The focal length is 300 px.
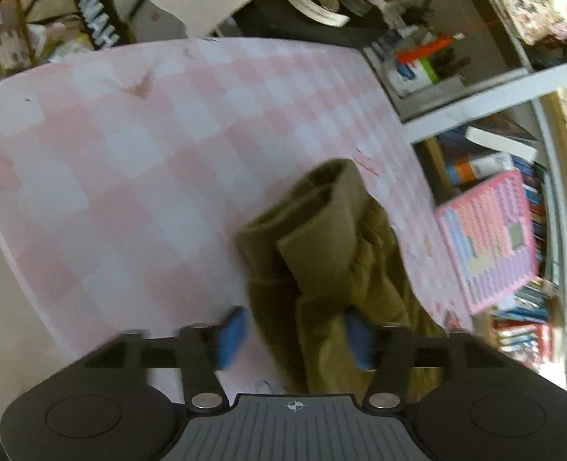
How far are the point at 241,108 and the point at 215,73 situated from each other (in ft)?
0.11

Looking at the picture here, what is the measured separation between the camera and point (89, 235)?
119 millimetres

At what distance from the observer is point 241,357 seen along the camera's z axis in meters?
0.16

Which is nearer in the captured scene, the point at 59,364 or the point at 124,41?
the point at 59,364

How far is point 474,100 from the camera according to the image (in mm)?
429

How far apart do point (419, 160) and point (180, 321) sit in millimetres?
585

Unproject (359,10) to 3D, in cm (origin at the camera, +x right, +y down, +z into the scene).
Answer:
(11.0, -33.7, 36.1)

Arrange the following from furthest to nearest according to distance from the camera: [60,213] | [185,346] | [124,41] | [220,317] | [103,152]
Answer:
1. [124,41]
2. [220,317]
3. [103,152]
4. [60,213]
5. [185,346]

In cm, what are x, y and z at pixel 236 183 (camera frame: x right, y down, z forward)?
(-3.1, -3.1, 19.3)

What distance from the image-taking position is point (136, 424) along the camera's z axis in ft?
0.16

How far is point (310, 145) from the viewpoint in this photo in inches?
10.62

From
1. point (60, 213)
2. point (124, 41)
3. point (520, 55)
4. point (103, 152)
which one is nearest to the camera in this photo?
point (60, 213)

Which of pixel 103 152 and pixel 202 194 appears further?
pixel 202 194

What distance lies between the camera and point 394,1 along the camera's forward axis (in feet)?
1.57

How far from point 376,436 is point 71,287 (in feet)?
0.42

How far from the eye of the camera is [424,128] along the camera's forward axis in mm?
510

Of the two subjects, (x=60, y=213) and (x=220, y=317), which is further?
(x=220, y=317)

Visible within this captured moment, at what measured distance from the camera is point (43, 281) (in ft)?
0.32

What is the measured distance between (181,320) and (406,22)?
0.74 metres

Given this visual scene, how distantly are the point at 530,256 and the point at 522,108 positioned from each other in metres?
0.39

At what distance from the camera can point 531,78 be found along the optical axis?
0.34 meters

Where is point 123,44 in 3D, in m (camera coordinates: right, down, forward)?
(-0.383, -0.439, 0.541)

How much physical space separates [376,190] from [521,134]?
0.40 metres
